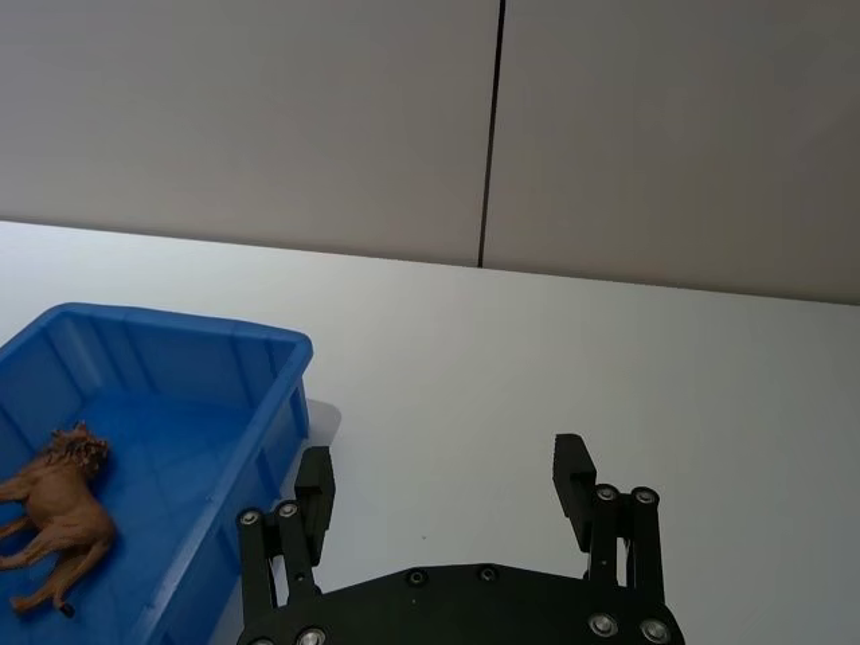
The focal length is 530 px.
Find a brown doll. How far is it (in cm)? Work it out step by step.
Location: (75, 527)
Opposite edges: (58, 430), (58, 609)
Apparent size = 609 - 430 = 179 px
Actual size: about 10.1 cm
Depth = focal length * actual size / apparent size = 530 * 10.1 / 179 = 29.9 cm
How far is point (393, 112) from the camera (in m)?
0.45
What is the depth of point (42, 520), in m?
0.28
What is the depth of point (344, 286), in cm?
48.4
